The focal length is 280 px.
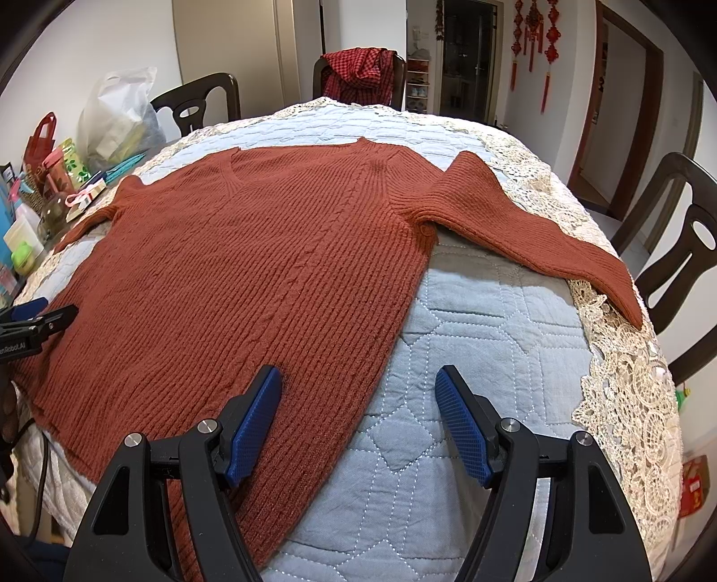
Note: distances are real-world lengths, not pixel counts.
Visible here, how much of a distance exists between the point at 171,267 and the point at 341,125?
360 millimetres

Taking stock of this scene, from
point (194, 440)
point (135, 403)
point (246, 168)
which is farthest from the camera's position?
point (246, 168)

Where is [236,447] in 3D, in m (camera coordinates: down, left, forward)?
(0.043, 0.035, 0.066)

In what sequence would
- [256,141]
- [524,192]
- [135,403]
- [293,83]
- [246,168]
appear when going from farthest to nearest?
[293,83] → [256,141] → [246,168] → [524,192] → [135,403]

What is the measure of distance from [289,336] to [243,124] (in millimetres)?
578

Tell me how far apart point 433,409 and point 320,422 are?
4.7 centimetres

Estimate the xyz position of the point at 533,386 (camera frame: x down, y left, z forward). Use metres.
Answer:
(0.042, -0.087, 0.110)

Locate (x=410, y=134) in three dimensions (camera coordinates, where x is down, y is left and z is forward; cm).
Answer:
(-24.9, -8.1, 35.4)

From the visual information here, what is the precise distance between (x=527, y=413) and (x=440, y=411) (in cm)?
4.5

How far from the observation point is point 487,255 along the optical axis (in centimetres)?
17.2

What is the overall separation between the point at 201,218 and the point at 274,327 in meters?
0.146

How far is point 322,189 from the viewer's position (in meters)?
0.223

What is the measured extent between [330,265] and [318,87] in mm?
1141

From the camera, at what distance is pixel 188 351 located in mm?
121

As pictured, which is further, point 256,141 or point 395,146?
point 256,141

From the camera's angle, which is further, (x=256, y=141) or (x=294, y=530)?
(x=256, y=141)

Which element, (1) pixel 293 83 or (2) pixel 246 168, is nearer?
(2) pixel 246 168

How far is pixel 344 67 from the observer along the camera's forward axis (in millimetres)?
764

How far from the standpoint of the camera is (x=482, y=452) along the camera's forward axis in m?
0.064

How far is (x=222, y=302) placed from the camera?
14.2cm

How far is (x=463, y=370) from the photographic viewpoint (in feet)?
0.392

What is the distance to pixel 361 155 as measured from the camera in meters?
0.273

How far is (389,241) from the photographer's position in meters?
0.168
